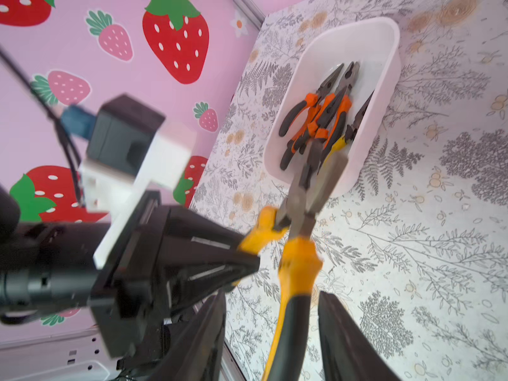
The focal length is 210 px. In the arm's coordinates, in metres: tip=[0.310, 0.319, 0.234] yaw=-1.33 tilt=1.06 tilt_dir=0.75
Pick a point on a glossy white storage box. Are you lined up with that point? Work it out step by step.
Glossy white storage box: at (363, 41)
Going straight down, the gripper lands at: (278, 307)
Offset right in the image ≈ 0.031 m
Offset up in the image ≈ 0.340 m
Image right, in the arm's axes = (cos(yaw), sin(yaw)) = (cos(-1.33), sin(-1.33)) = (0.238, -0.971)
Image up, in the arm's axes = (-sin(yaw), cos(yaw)) = (0.971, 0.238)
Move = offset right · image right + offset up · image up = 0.031 · (0.238, -0.971) + 0.340 · (0.971, 0.238) = (0.338, 0.051) m
Target = tip + move = (0.310, 0.319) + (0.338, 0.051) = (0.648, 0.370) m
Length of the move = √(0.338² + 0.051²) = 0.342 m
Lined up (within 0.02 m)? 0.342 ≥ 0.02, so no
